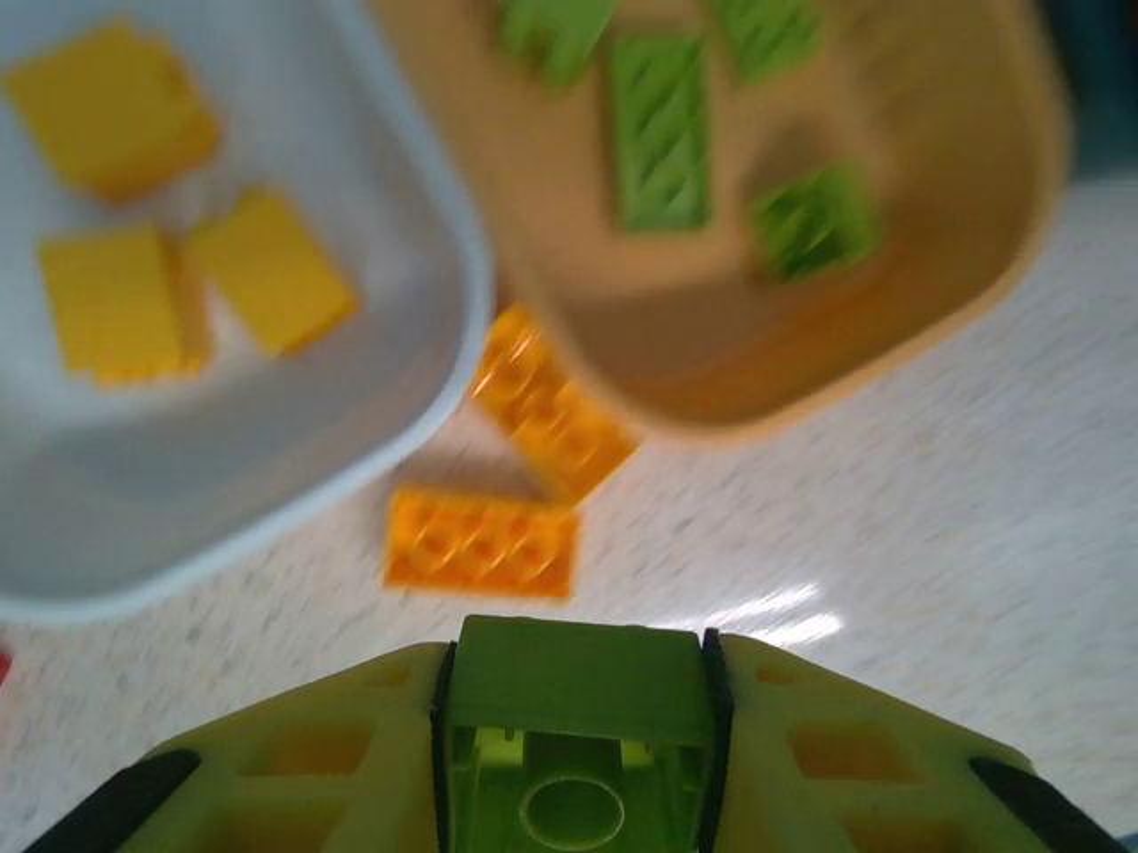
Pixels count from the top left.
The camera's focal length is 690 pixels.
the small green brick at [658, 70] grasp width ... 3.2 centimetres.
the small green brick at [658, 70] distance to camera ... 23.0 centimetres.
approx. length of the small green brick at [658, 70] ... 6.4 centimetres.
